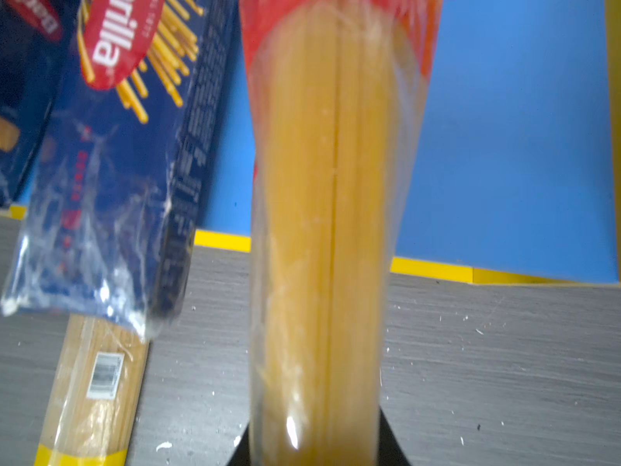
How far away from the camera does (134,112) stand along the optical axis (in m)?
0.118

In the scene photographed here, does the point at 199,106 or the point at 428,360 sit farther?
the point at 428,360

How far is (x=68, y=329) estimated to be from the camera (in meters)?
0.268

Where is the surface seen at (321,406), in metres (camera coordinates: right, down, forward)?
(0.002, 0.030, 0.048)

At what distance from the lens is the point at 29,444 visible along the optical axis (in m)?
0.270

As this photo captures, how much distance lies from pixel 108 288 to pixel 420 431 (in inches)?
11.32

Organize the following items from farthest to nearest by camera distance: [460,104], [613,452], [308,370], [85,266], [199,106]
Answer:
[613,452]
[460,104]
[199,106]
[85,266]
[308,370]

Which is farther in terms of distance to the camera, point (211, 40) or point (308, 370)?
point (211, 40)

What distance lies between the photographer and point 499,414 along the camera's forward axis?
25.0cm

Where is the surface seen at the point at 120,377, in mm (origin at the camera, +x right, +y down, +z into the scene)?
(-183, 130, 254)

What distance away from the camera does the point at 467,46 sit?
0.522 feet

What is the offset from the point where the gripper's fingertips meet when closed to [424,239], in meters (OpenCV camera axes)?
(0.062, -0.047, 0.048)

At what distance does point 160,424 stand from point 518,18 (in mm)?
429

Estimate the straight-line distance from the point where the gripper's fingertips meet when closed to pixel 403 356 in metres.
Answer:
0.205

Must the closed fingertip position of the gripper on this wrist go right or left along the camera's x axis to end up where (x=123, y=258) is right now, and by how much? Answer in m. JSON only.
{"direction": "left", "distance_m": 0.078}

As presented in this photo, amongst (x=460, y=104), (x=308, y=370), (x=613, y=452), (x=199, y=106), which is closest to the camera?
(x=308, y=370)

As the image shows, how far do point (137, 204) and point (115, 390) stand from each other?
0.234 m

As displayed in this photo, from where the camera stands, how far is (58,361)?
10.50 inches

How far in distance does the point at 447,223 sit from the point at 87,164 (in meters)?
0.174

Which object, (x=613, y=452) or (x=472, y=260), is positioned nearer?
(x=472, y=260)

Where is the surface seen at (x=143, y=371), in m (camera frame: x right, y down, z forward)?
(-0.173, 0.134, 0.273)

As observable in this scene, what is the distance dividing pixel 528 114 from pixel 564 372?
25.4cm

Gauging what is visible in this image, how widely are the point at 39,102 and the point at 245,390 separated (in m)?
0.263

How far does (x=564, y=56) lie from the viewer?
15.5 centimetres

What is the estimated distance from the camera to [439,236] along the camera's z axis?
14.2cm

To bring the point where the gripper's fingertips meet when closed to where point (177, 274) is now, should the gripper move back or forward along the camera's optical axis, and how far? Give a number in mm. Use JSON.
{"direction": "forward", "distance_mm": 31}

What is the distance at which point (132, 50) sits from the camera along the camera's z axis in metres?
0.123
